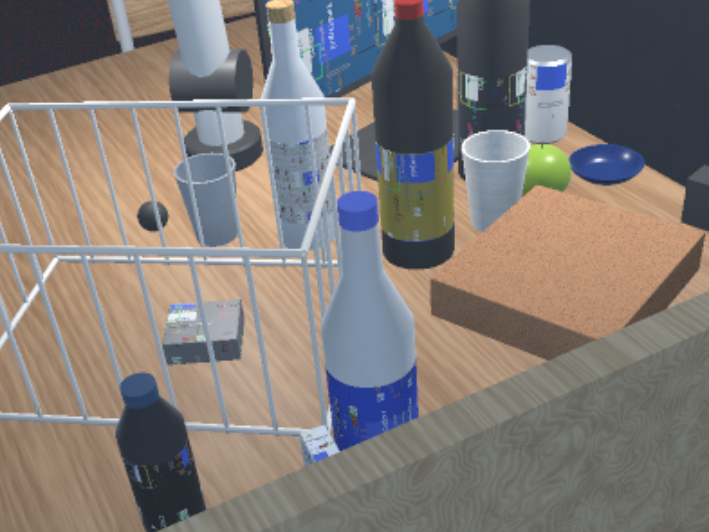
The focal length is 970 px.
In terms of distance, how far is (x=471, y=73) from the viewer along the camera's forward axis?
4.033 feet

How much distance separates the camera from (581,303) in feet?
3.295

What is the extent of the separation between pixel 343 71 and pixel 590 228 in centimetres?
37.5

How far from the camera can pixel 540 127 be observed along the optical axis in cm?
137.5

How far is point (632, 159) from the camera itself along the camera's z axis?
131.1 cm

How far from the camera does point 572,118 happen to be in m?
1.663

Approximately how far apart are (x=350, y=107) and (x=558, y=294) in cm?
29.3

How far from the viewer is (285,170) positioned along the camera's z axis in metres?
1.154

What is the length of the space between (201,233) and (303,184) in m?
0.140

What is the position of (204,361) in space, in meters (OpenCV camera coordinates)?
(-0.164, 0.104, 1.049)

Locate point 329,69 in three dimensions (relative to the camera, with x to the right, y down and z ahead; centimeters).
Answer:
(-3.2, -24.7, 123.3)

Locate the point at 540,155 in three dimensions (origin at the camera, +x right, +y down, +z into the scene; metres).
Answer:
(0.231, -0.137, 1.230)

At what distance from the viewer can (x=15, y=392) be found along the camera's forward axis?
1032mm

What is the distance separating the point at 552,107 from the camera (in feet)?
4.453

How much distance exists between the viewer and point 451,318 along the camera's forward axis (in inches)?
42.17
